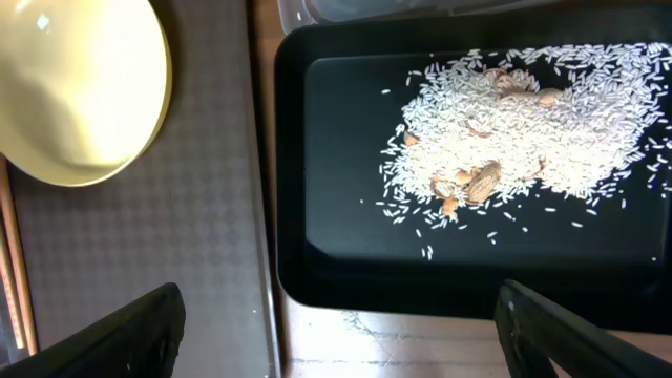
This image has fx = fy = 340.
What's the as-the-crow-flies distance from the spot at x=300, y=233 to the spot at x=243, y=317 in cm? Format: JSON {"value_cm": 9.2}
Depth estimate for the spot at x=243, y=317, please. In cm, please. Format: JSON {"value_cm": 28.5}
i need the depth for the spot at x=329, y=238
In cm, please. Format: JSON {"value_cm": 26.6}
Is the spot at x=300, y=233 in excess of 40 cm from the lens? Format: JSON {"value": false}
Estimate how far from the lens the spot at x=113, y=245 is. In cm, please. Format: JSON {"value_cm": 30.1}
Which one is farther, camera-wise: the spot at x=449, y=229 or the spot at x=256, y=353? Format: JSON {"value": "spot at x=256, y=353"}
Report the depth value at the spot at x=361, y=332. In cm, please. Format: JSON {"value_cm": 27.1}
